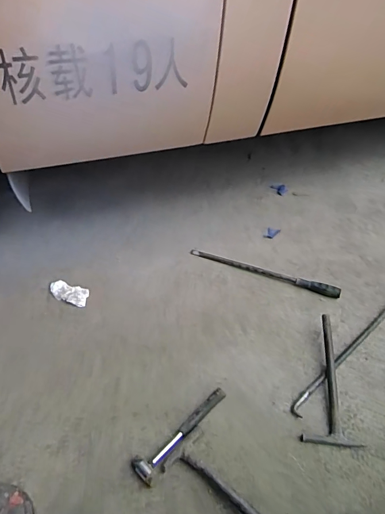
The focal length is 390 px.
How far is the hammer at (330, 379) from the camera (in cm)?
89.3
